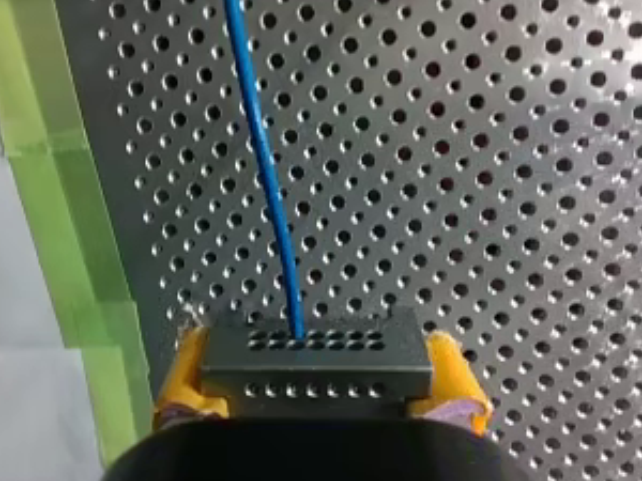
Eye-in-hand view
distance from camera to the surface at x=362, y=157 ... 358 mm
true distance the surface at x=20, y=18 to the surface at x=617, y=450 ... 418 mm
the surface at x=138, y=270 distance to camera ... 384 mm
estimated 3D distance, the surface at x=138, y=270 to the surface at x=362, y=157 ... 150 mm
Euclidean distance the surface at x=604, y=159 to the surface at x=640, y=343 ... 106 mm
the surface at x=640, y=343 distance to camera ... 363 mm
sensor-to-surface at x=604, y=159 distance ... 345 mm
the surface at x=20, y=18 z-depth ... 357 mm
